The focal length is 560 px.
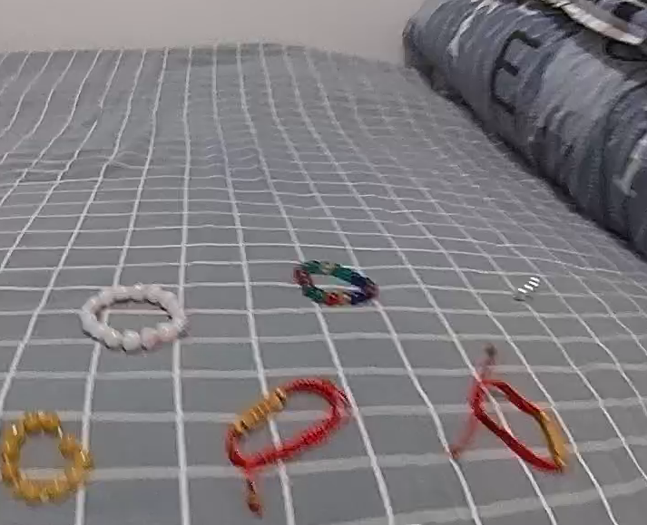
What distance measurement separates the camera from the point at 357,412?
0.314 meters

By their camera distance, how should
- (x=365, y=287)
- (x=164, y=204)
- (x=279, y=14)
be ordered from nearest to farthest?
(x=365, y=287), (x=164, y=204), (x=279, y=14)

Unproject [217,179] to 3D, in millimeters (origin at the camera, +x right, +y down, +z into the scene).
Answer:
(-120, -98, 645)

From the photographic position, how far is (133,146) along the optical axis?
725mm

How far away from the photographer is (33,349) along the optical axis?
31.3cm

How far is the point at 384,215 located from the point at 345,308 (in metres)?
0.228

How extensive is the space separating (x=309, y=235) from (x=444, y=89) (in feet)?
2.533

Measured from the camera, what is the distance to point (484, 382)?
1.186 ft

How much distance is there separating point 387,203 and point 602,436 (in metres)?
0.382

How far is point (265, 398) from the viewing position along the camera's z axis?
309 millimetres

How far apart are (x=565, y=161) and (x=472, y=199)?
0.211 m

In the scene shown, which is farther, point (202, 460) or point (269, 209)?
point (269, 209)

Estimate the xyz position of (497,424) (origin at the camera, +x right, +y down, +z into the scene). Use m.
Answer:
(0.111, 0.091, 0.322)

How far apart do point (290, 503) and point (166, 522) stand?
0.061m

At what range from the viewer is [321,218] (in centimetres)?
58.4

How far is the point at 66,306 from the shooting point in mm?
364

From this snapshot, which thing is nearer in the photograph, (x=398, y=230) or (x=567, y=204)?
(x=398, y=230)

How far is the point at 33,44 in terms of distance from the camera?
105.7 centimetres

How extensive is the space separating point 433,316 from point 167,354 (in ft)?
0.683

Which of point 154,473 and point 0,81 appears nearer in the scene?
point 154,473

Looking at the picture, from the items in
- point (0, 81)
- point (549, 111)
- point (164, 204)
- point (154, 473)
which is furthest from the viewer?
point (0, 81)

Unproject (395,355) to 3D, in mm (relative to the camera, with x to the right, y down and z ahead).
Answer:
(49, 60, 373)

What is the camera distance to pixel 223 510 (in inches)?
9.37
